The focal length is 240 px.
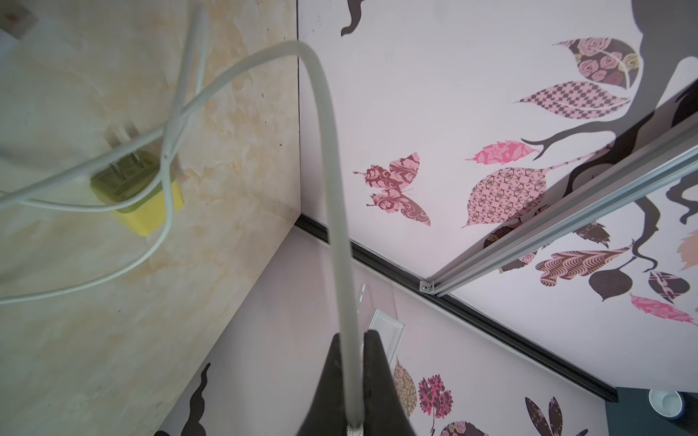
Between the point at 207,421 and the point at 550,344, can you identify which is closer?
the point at 207,421

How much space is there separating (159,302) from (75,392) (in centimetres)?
8.4

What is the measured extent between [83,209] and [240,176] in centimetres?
16.3

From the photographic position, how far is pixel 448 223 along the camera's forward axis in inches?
19.00

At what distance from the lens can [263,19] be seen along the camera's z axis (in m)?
0.229

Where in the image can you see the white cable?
(332, 181)

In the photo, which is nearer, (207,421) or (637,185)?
(637,185)

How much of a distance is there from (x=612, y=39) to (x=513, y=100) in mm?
84

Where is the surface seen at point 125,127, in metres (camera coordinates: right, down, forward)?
(-0.151, -0.051, 0.162)

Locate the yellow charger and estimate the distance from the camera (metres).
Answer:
(139,193), 0.166 metres

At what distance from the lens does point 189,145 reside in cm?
21.8

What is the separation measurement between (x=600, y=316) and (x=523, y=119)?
17.79 inches

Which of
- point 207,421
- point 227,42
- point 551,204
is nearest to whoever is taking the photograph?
point 227,42

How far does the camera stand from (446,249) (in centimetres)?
54.2

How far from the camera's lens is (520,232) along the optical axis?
39.9 cm

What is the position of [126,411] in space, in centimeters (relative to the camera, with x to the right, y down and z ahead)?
(-28.7, 24.1, 30.9)

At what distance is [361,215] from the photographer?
1.954ft

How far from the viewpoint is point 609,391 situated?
642mm

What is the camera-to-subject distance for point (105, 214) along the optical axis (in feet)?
0.578
